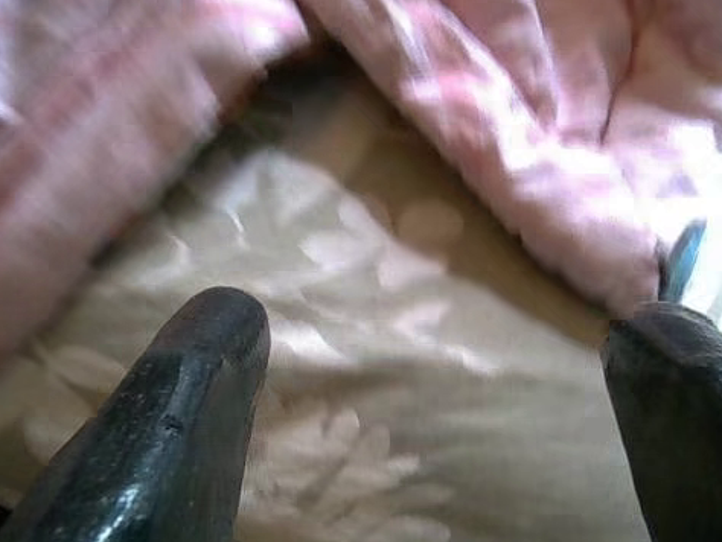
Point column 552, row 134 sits 22.9 centimetres from the camera.
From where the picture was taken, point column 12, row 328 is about 21.7 centimetres away.
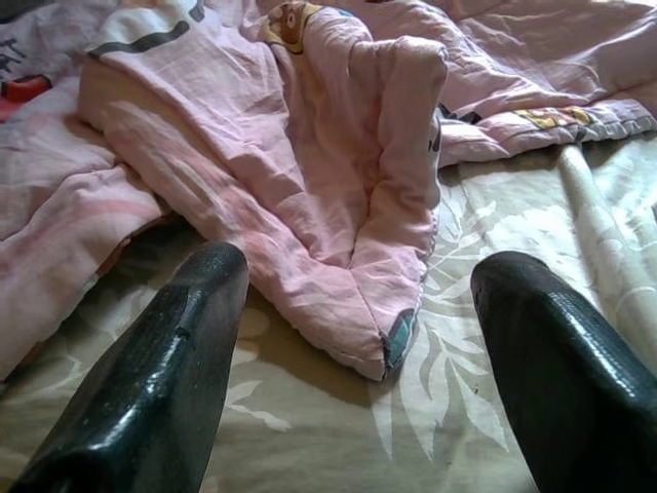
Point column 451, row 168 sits 38.0 centimetres from the camera.
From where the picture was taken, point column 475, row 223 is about 33.1 centimetres away.
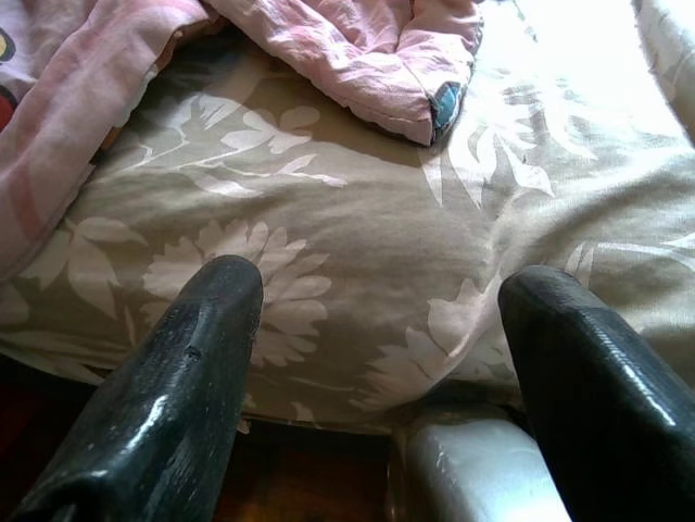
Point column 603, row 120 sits 26.2 centimetres from the camera.
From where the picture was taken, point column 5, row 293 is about 27.3 centimetres away.
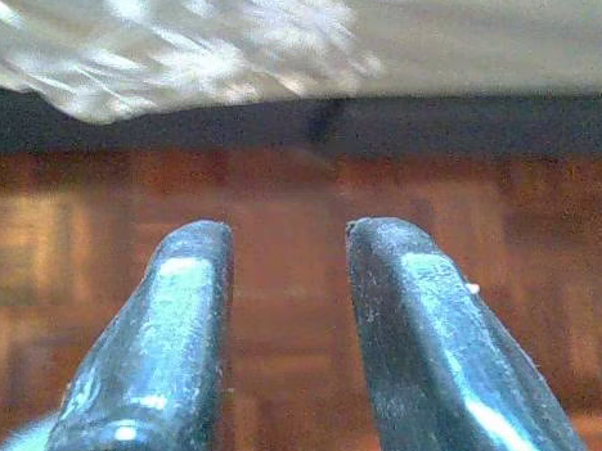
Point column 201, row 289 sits 6.9 centimetres from the camera.
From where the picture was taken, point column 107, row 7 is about 32.5 centimetres away.
